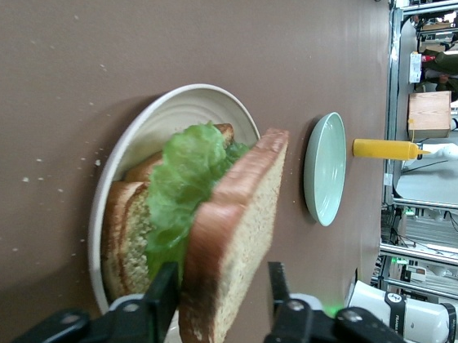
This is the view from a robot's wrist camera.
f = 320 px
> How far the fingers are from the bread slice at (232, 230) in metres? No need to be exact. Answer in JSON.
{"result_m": 0.05}
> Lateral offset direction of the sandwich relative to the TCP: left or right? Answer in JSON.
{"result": "left"}
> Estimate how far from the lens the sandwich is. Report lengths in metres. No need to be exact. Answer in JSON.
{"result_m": 0.18}
